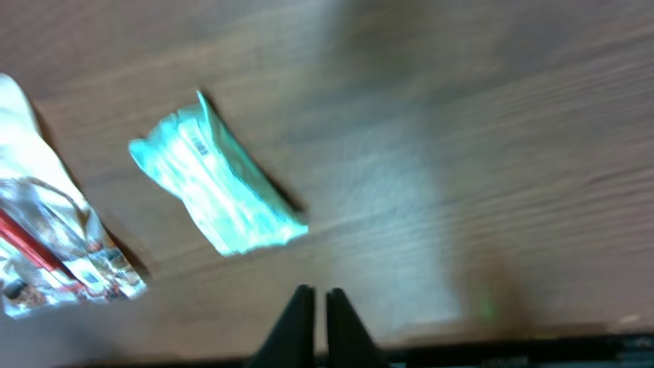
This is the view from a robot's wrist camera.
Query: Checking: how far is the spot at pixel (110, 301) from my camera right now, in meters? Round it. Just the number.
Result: 0.39
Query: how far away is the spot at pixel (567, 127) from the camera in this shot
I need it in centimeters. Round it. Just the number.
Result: 21
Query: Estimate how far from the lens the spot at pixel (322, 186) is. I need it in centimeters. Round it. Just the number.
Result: 26
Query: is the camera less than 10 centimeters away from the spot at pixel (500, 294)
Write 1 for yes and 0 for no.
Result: 0
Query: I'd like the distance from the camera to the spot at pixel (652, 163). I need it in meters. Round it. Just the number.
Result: 0.22
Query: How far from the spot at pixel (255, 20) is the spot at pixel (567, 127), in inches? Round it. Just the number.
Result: 8
